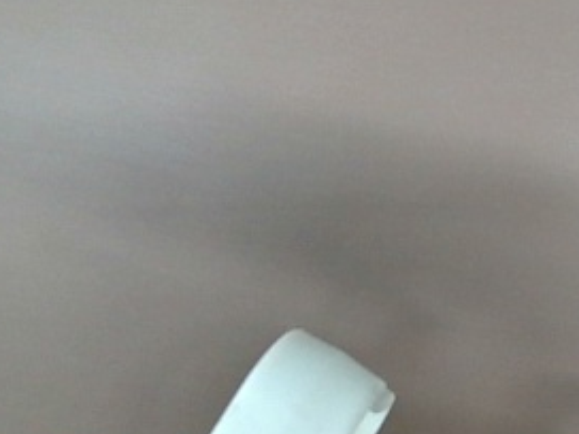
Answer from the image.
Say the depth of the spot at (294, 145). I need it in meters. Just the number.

0.262

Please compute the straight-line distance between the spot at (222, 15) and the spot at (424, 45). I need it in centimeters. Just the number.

6.6

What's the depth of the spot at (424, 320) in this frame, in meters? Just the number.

0.245

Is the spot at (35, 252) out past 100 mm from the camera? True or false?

True.

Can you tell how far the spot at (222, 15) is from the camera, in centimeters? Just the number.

27.3

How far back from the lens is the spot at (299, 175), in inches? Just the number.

10.3

